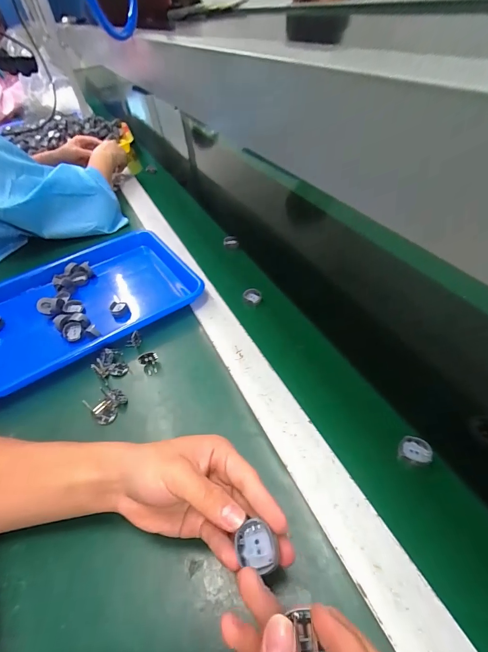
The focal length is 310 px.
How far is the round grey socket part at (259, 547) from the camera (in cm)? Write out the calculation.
Edge pixels: (259, 518), (259, 575)
Real span ≈ 3.6 cm
Span in pixels = 575 − 518 = 57 px
Depth = focal length × real span / span in pixels = 310 × 3.6 / 57 = 19.6 cm
